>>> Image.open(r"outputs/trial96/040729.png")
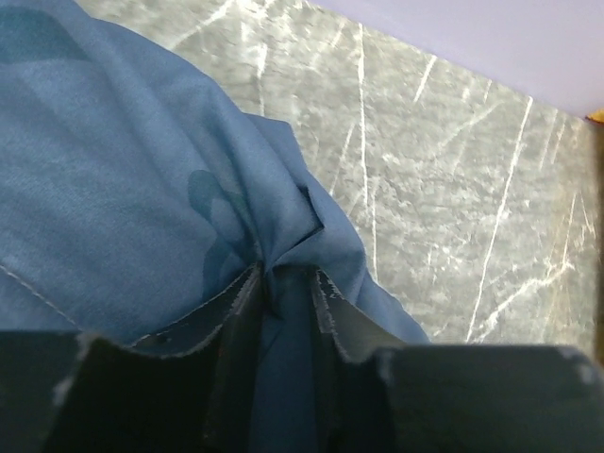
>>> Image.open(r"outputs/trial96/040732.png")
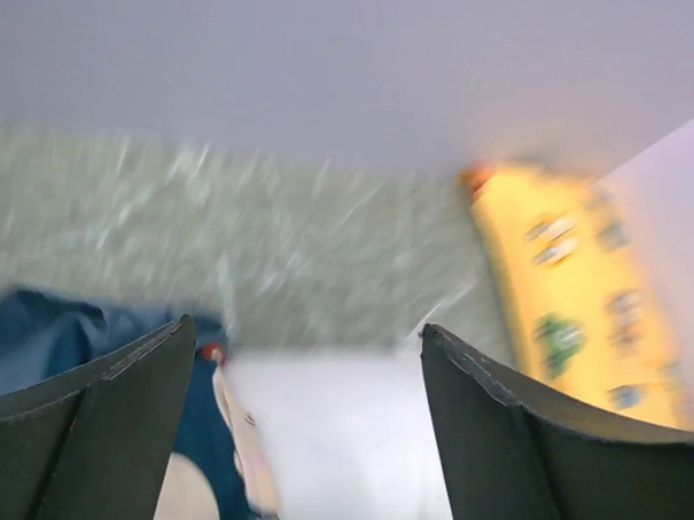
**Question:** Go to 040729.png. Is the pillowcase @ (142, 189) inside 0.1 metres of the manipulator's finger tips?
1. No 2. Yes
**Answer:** 2

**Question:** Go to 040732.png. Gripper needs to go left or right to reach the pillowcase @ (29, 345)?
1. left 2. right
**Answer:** 1

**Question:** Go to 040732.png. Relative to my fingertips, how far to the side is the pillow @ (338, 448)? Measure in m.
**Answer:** 0.019 metres right

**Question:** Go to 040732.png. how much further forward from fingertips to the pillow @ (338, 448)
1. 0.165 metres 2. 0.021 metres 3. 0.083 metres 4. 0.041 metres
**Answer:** 3

